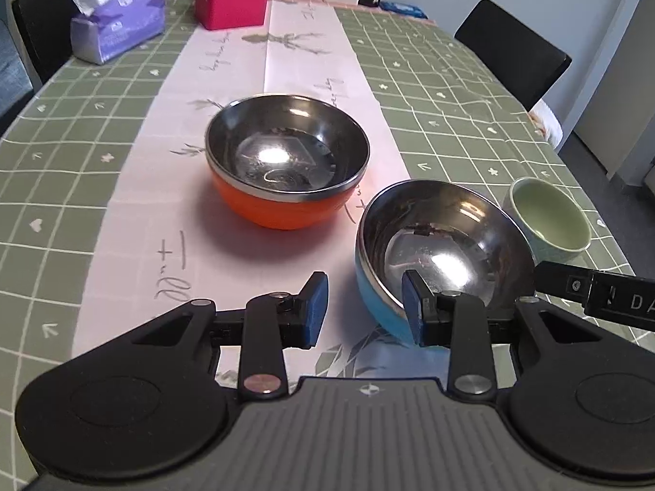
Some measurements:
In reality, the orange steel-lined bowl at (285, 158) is 4.7 inches wide.
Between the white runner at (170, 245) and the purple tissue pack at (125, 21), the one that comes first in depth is the white runner.
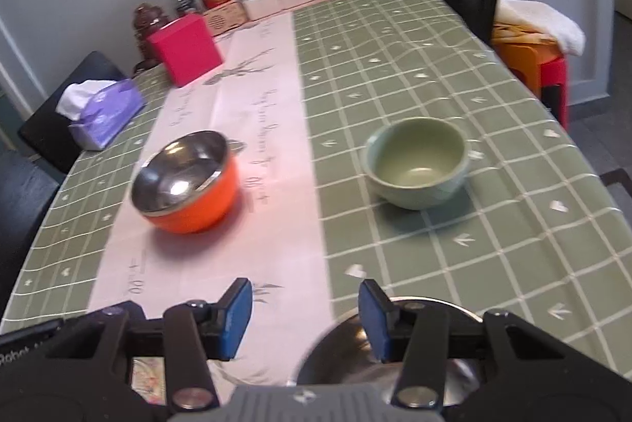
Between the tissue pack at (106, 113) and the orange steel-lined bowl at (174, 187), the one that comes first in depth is the orange steel-lined bowl.
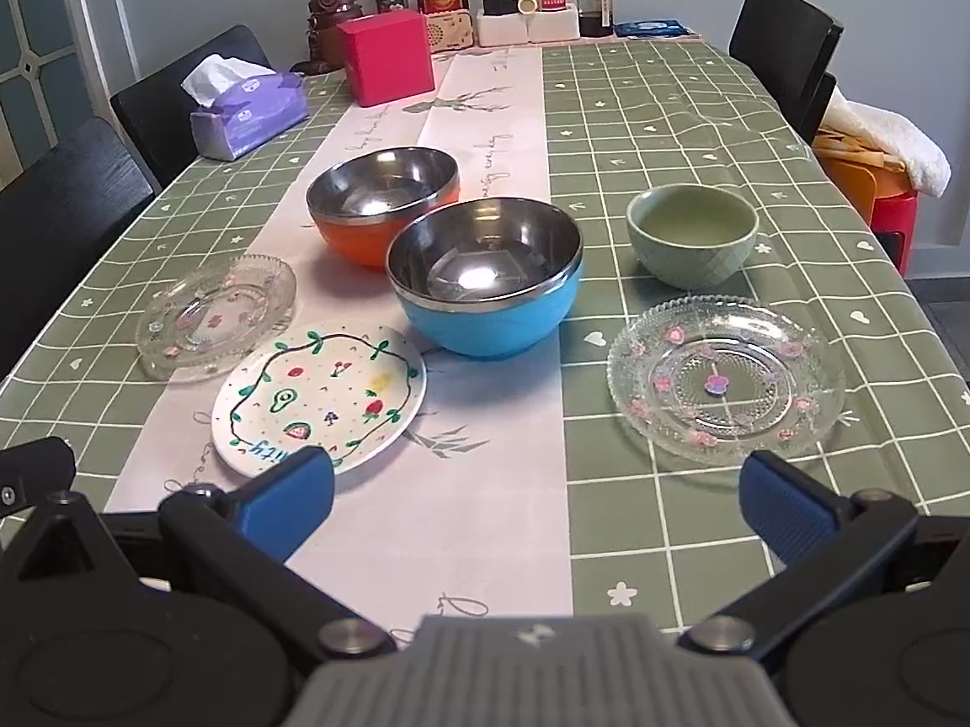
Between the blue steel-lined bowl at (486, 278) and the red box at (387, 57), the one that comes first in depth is the blue steel-lined bowl.
